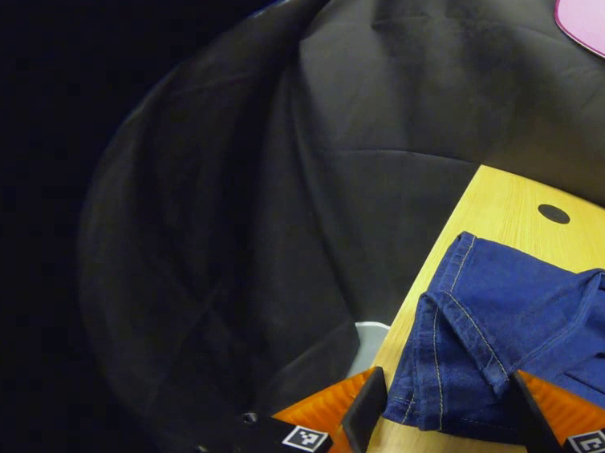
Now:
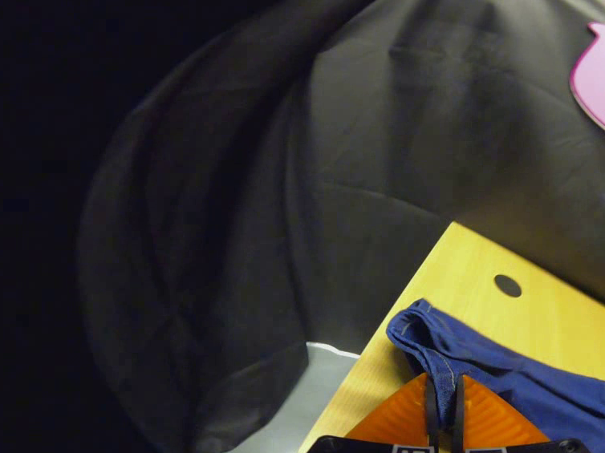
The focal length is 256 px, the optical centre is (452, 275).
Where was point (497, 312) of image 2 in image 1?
[549, 238]
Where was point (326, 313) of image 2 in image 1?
[370, 289]
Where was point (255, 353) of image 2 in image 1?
[304, 340]
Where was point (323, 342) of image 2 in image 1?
[371, 321]
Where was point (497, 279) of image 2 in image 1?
[542, 208]
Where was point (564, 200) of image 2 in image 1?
[588, 126]
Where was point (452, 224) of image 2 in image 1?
[482, 167]
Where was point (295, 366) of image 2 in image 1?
[347, 349]
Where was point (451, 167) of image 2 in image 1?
[467, 111]
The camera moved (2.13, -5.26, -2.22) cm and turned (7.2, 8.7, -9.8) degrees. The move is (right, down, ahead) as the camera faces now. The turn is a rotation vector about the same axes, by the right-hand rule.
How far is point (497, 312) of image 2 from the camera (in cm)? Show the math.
Same point in image 1: (549, 238)
Lens distortion: too large to triangulate
Estimated depth ≈ 35.7 cm
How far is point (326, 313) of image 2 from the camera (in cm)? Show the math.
Same point in image 1: (370, 289)
Lens distortion: too large to triangulate
Estimated depth ≈ 70.3 cm
